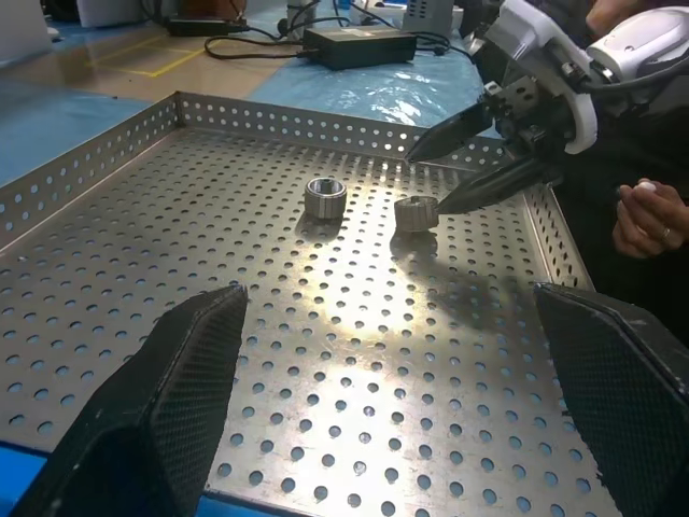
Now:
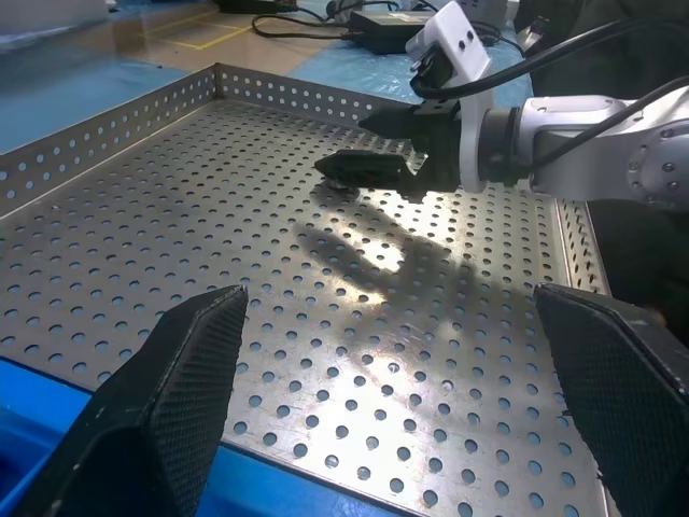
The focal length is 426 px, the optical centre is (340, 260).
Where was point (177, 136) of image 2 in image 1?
[143, 170]
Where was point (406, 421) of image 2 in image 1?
[421, 448]
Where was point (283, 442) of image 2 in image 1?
[302, 486]
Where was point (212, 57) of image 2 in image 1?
[167, 84]
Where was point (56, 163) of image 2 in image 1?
[19, 211]
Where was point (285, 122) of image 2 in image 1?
[253, 146]
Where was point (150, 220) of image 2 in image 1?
[127, 263]
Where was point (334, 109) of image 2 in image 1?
[301, 130]
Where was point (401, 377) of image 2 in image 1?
[409, 402]
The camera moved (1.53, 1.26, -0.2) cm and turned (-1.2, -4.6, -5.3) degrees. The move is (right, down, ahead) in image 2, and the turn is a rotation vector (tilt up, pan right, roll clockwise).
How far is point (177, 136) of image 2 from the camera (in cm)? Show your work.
Same point in image 1: (143, 170)
Lens distortion: small
With the camera's turn undone = (143, 170) rotated by (1.2, 4.6, 5.3) degrees = (191, 148)
Parallax in x = 191 − 177 = 14 px
Pixels from centre = 191 − 340 = -149 px
Depth = (focal length × move right − pixels from centre × move ahead) / parallax = (426 × 1.53 − (-149) × (-0.2)) / 14 = (651.78 − 29.8) / 14 = 621.98 / 14 = 44.4 cm
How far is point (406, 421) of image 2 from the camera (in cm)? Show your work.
Same point in image 1: (421, 448)
Lens distortion: small
With the camera's turn undone = (421, 448) rotated by (1.2, 4.6, 5.3) degrees = (438, 449)
Parallax in x = 438 − 406 = 32 px
Pixels from centre = 438 − 340 = 98 px
Depth = (focal length × move right − pixels from centre × move ahead) / parallax = (426 × 1.53 − 98 × (-0.2)) / 32 = (651.78 − (-19.6)) / 32 = 671.38 / 32 = 21.0 cm
